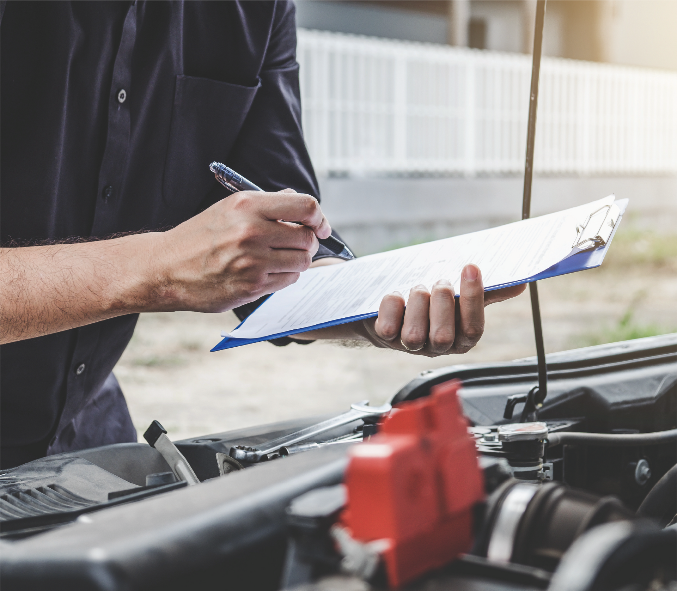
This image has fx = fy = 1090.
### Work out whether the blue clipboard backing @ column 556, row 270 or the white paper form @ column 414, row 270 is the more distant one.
white paper form

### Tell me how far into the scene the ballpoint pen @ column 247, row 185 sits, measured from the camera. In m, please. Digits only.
0.887

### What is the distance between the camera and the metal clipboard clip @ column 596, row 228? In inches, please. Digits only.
31.2

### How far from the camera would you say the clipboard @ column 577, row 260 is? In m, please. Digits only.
0.759

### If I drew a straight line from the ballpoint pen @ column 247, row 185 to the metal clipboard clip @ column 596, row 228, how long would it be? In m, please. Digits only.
0.281

